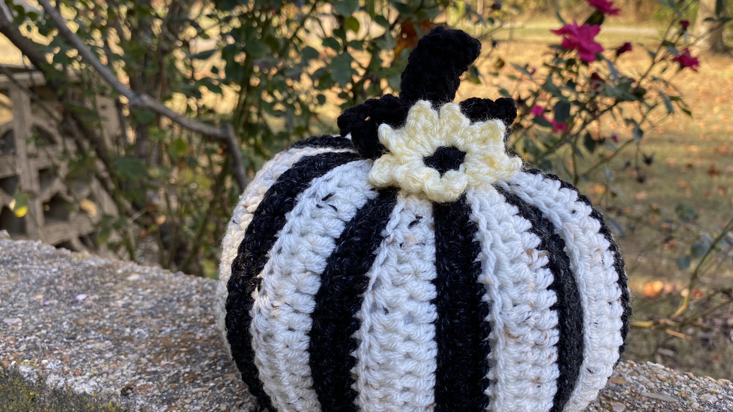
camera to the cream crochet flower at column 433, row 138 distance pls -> ~39.7 cm
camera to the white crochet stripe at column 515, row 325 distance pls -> ~36.7 cm
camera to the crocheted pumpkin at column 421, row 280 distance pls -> ~36.8 cm
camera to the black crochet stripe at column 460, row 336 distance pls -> ~36.9 cm
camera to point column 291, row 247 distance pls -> ~38.3 cm
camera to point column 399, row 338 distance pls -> ~36.5 cm
